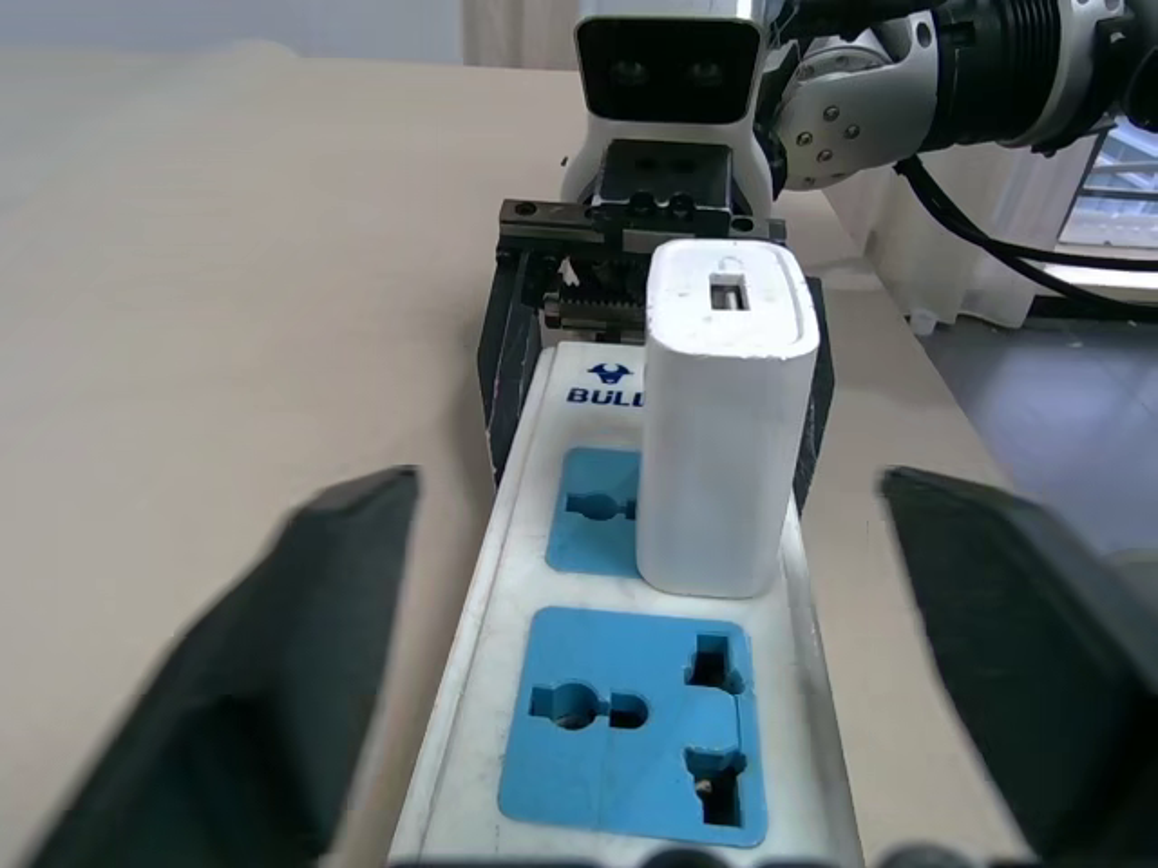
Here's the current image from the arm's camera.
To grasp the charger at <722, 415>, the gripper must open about 2 cm.
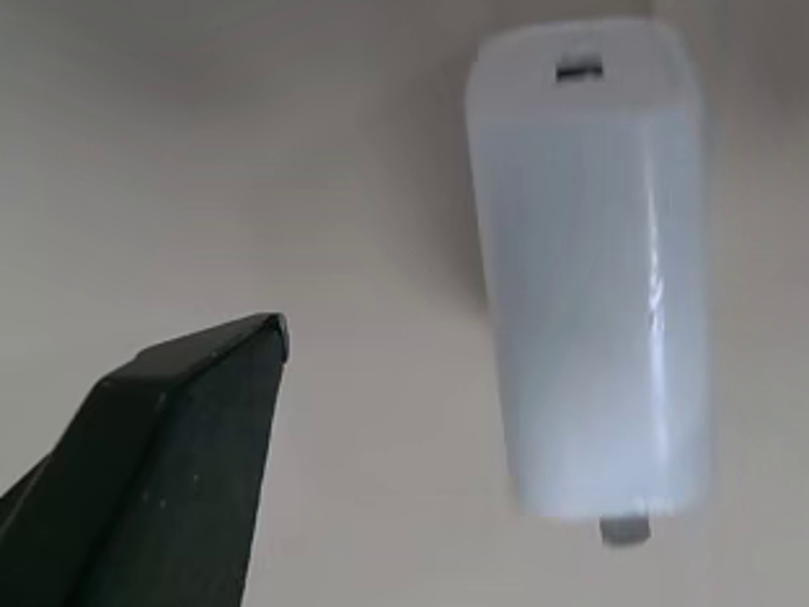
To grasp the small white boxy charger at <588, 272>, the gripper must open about 2 cm.
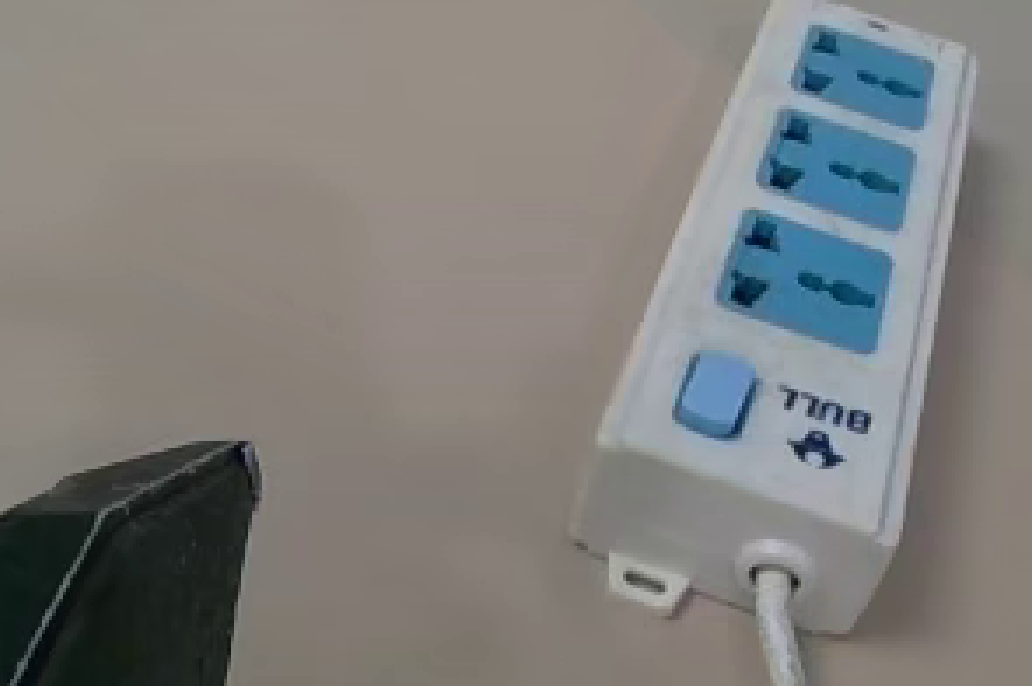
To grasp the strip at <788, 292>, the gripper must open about 5 cm.
